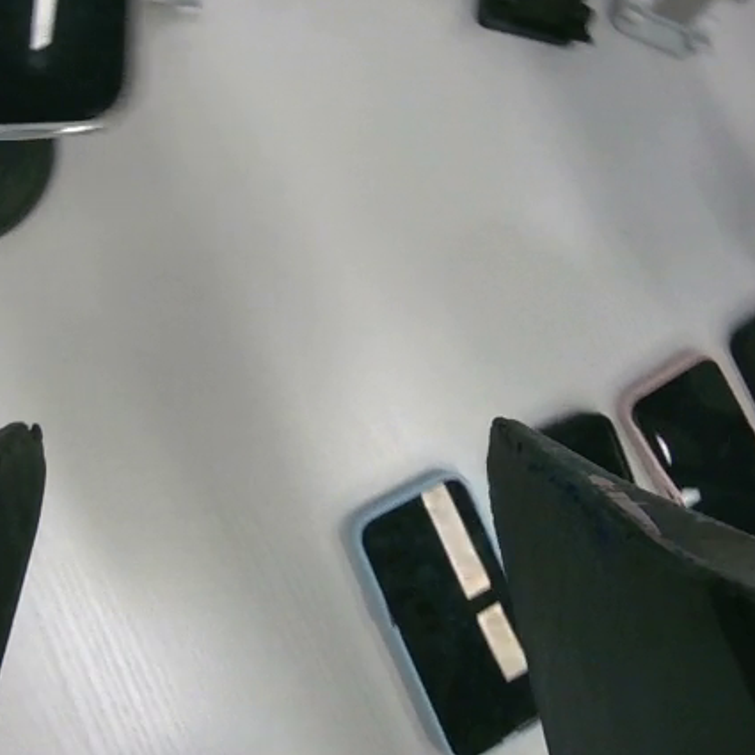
What is the current distance between the fingertips and the phone at [684, 416]?
[A] 18.8 centimetres [B] 40.6 centimetres [C] 8.7 centimetres
B
